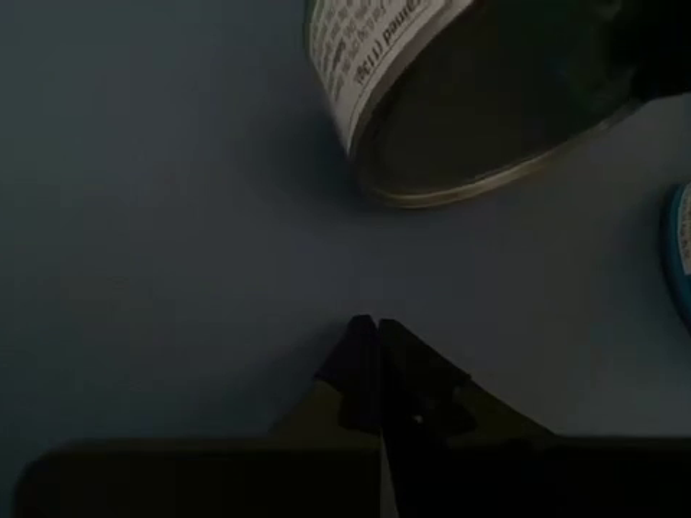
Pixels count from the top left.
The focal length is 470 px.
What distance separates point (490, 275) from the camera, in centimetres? 14cm
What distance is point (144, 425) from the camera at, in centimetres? 9cm
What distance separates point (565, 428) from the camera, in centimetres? 14cm
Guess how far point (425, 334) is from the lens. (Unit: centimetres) 13cm
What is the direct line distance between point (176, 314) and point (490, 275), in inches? 4in
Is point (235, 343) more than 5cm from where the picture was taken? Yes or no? yes
